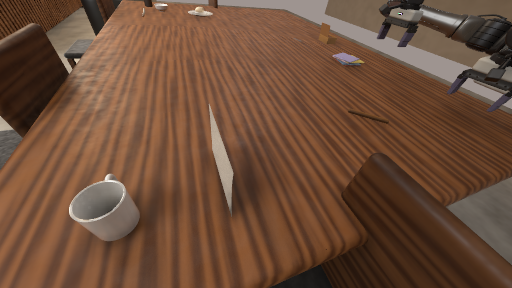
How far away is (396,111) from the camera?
0.847 meters

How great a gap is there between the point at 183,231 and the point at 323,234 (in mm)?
297

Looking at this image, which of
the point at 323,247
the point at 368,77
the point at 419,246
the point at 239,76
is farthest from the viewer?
the point at 368,77

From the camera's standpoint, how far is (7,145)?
870mm

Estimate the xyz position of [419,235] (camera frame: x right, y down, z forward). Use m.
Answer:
(0.279, 0.156, 0.320)

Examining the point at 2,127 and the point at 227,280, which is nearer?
the point at 227,280

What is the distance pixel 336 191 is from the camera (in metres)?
0.495

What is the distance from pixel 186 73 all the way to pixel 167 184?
63.9 cm

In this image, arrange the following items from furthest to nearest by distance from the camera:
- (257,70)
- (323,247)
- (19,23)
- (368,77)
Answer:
(19,23) > (368,77) > (257,70) > (323,247)

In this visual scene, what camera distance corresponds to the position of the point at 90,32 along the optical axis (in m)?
3.490

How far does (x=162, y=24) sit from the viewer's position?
1.491 metres

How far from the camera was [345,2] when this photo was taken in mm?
7234

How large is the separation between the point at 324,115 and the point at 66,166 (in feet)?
2.695

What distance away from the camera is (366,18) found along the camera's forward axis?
6573mm

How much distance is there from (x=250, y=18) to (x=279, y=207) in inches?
85.60

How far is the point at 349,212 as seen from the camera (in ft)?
1.491

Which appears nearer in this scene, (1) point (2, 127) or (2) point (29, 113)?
(2) point (29, 113)

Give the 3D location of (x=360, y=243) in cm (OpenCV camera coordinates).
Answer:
(23.2, 22.1, 41.7)

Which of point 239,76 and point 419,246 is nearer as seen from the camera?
point 419,246

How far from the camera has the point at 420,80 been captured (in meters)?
1.170

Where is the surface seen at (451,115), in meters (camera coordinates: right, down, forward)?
(0.909, -0.133, 0.874)

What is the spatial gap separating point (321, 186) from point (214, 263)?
0.314 meters

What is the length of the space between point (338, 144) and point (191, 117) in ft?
1.692
